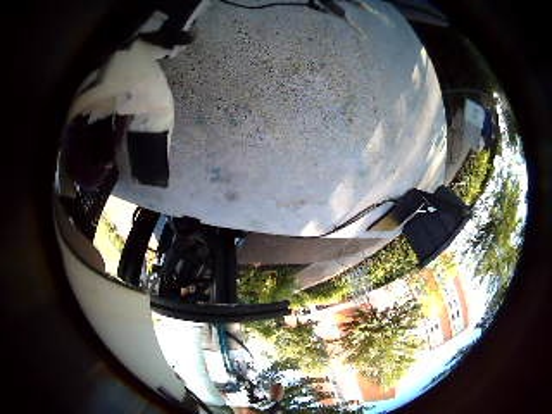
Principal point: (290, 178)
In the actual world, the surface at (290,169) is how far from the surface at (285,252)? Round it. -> around 5 ft
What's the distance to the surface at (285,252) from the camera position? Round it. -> around 5 ft
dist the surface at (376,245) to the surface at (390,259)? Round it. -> around 4 ft
